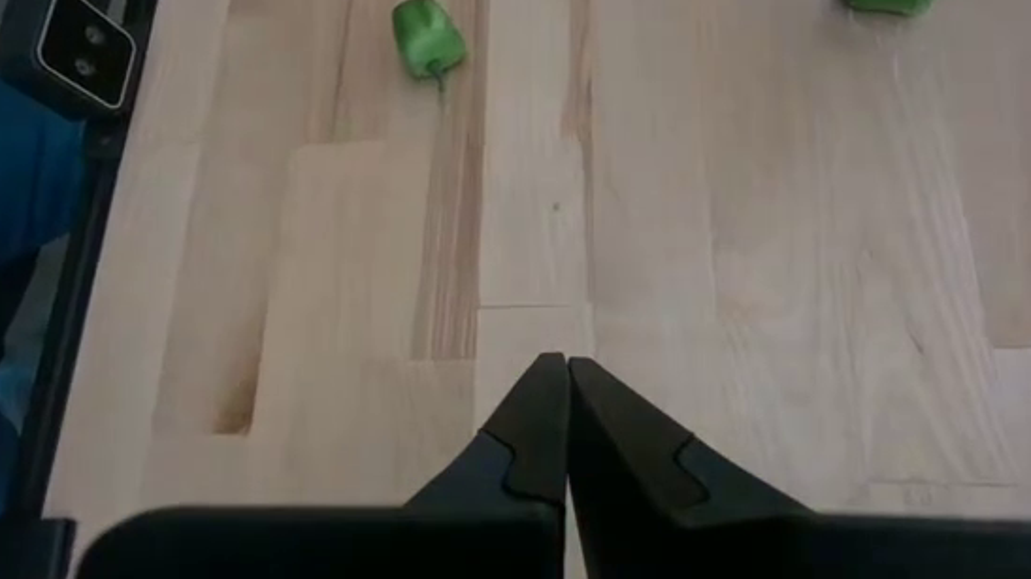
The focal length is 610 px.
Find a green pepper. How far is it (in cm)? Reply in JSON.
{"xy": [428, 40], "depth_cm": 26.6}
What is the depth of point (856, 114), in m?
0.249
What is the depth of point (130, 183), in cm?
29.7
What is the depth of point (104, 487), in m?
0.256
